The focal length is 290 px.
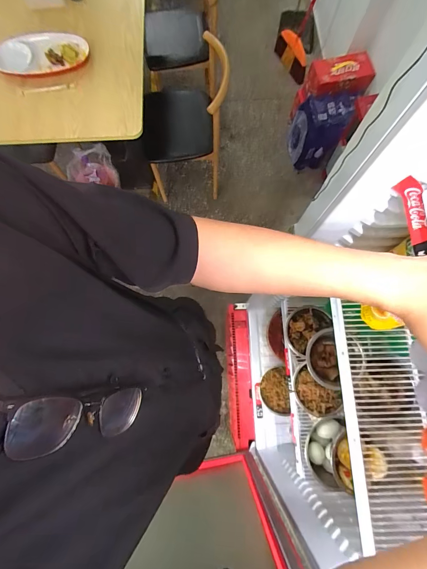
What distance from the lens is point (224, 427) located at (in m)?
1.341

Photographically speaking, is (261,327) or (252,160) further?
(252,160)

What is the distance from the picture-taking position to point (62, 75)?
3.071 ft

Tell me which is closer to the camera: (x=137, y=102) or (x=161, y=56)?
(x=137, y=102)

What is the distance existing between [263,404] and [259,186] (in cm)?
128.7

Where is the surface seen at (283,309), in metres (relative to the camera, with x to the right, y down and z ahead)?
(0.210, 0.076, 0.870)

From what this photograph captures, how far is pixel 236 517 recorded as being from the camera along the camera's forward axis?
816 mm

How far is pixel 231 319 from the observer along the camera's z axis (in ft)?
3.933

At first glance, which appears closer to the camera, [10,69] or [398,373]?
[398,373]

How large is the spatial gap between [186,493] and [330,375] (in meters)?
0.590

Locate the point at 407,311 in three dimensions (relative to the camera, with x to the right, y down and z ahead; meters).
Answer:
(0.176, 0.024, 0.264)

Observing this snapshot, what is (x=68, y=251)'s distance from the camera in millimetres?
274

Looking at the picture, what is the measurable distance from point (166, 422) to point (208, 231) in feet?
0.770

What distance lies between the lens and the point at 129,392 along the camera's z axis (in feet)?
0.903

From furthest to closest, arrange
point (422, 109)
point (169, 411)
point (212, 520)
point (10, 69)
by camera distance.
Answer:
point (10, 69), point (212, 520), point (169, 411), point (422, 109)

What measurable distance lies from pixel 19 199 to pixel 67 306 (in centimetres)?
10.0

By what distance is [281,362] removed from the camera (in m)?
1.098

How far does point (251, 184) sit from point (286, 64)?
0.836 metres

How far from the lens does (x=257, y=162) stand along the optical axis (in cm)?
170.4

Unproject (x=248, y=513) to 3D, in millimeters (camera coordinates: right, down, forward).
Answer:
(98, 654, 821)

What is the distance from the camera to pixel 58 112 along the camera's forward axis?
3.033 ft

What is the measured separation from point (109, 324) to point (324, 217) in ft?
1.053

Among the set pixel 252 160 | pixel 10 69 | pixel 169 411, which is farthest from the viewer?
pixel 252 160
